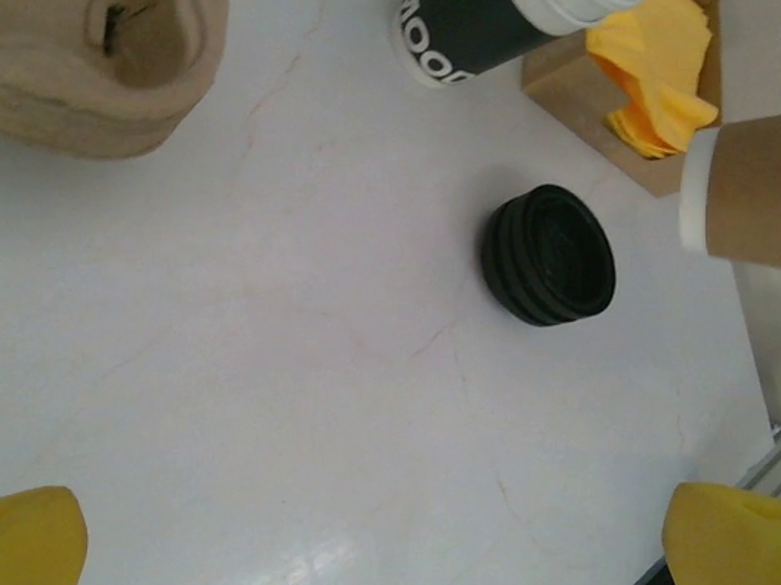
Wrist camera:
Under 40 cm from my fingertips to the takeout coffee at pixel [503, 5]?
Yes.
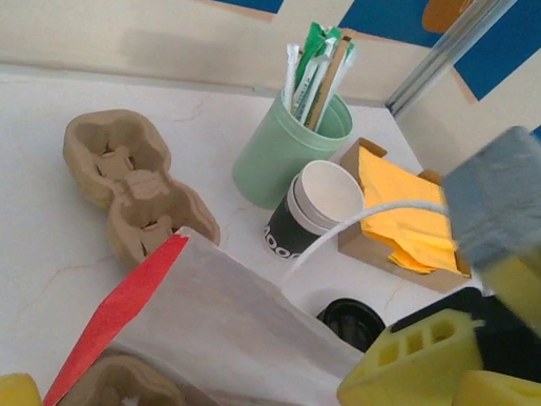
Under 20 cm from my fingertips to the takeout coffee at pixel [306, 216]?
No.
